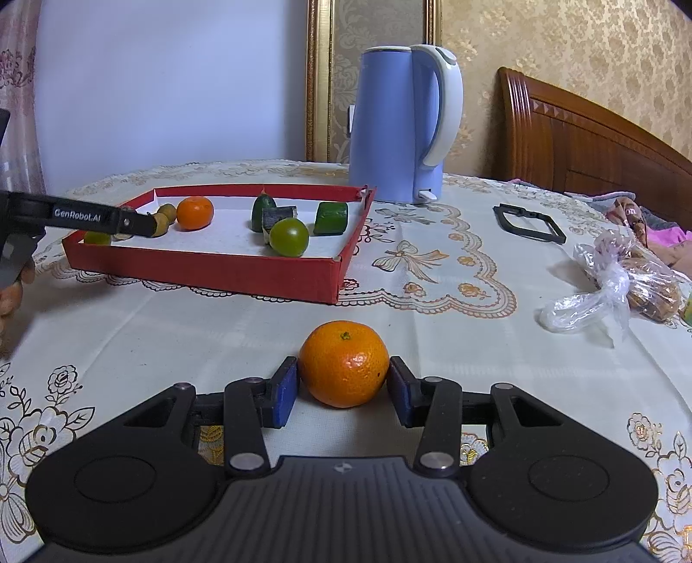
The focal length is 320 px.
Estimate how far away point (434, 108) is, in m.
0.379
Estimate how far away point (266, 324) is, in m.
0.208
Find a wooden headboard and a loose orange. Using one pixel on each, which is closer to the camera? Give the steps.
Wooden headboard: at (597, 130), depth ≈ 85.2 cm
Loose orange: at (344, 363), depth ≈ 12.5 cm
Compare the depths: 12.5 < 85.2
Closer to the camera: loose orange
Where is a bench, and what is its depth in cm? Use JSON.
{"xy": [216, 347], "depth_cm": 18.6}
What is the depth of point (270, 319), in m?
0.212
